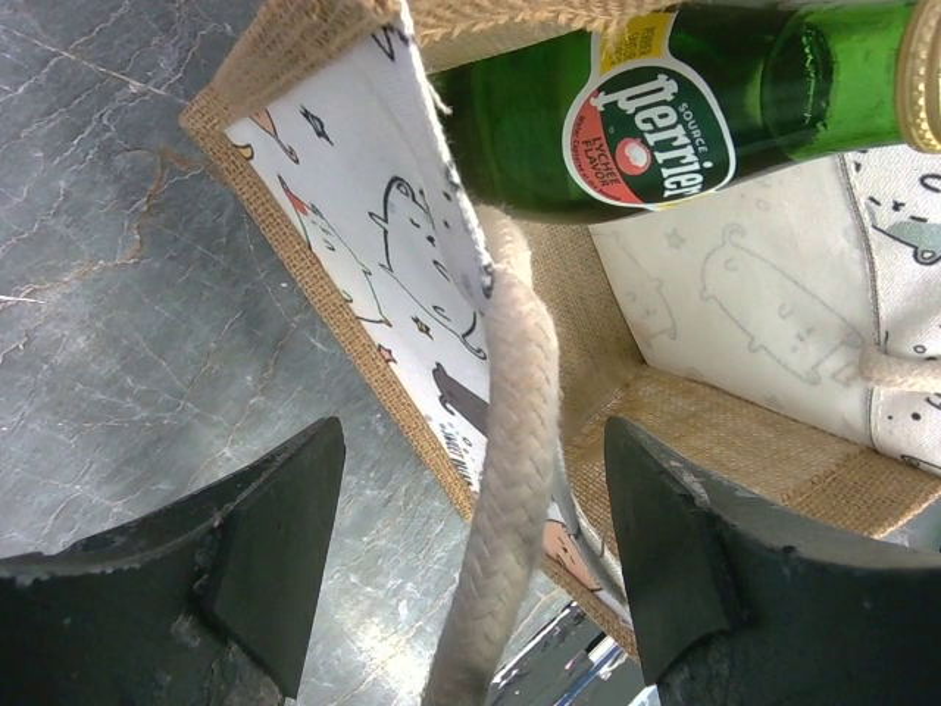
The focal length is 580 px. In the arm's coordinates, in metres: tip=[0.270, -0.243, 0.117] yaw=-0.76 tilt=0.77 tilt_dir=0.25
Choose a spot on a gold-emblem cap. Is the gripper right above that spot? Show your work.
Gold-emblem cap: at (919, 52)
Where the gripper would land: (359, 346)
Gap right in the image: about 0.046 m
Gap up in the image: about 0.079 m
Image right, in the arm's axes = (cos(yaw), sin(yaw)) = (cos(-0.76), sin(-0.76)) = (0.725, -0.689)
Image up, in the arm's axes = (-sin(yaw), cos(yaw)) = (0.689, 0.725)
Move = gap right * image right + gap up * image up = 0.046 * (0.725, -0.689) + 0.079 * (0.689, 0.725) = (0.088, 0.026) m
New position = tip + move = (0.270, -0.243) + (0.088, 0.026) = (0.358, -0.217) m
Length of the move = sqrt(0.088^2 + 0.026^2) = 0.092 m
Lined up (within 0.02 m)? 0.092 >= 0.02, so no
